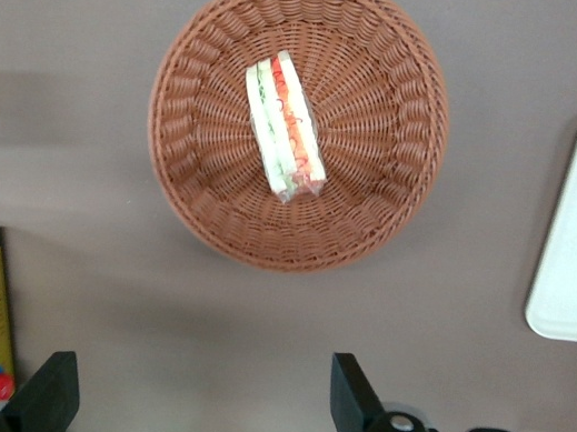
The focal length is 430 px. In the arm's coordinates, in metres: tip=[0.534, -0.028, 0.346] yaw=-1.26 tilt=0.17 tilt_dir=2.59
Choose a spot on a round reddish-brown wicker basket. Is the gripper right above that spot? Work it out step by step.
Round reddish-brown wicker basket: at (202, 225)
Where the gripper would land: (266, 185)
Error right in the image ≈ -0.067 m
Error up in the image ≈ -0.038 m
Image right, in the arm's axes = (cos(yaw), sin(yaw)) = (cos(-1.26), sin(-1.26)) = (0.306, -0.952)
Image up, in the arm's axes = (-sin(yaw), cos(yaw)) = (0.952, 0.306)
Move = error right · image right + error up · image up = -0.067 · (0.306, -0.952) + (-0.038) · (0.952, 0.306) = (-0.057, 0.052) m
New position = tip + move = (0.534, -0.028) + (-0.057, 0.052) = (0.477, 0.024) m
Length of the move = √((-0.057)² + 0.052²) = 0.077 m
Lined up (within 0.02 m)? 0.077 ≥ 0.02, so no
